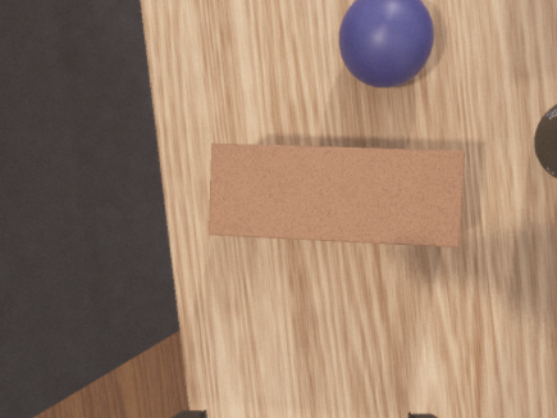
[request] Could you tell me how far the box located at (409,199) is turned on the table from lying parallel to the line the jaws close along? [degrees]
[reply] around 2°
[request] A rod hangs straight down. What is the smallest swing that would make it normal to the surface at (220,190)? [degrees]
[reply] around 0°
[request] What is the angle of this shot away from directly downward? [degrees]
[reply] around 10°
